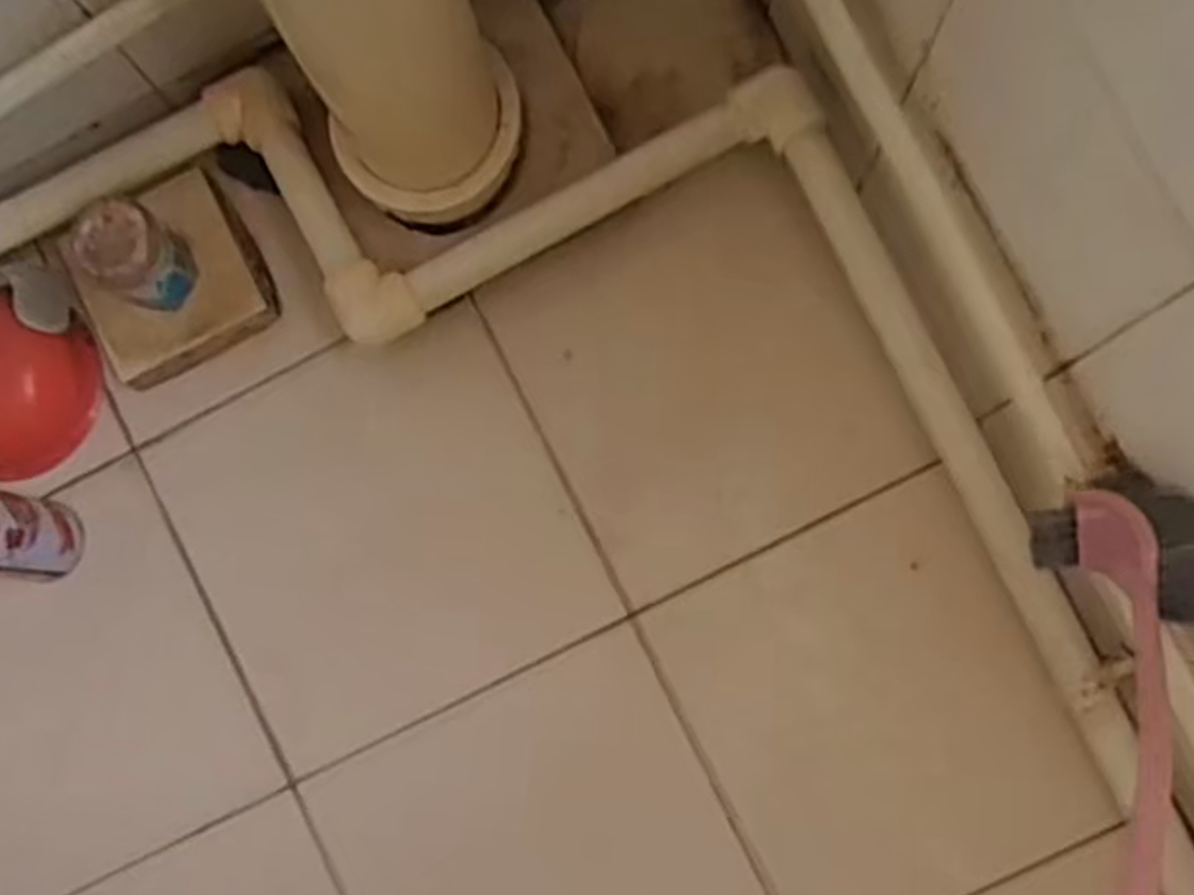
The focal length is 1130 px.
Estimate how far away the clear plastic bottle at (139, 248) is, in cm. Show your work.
Edges: (76, 216), (188, 302)
Actual span ~ 10.6 cm
Apparent span = sqrt((188 - 76)**2 + (302 - 216)**2) = 141 px
Depth = focal length * actual span / apparent span = 1130 * 10.6 / 141 = 85.0 cm
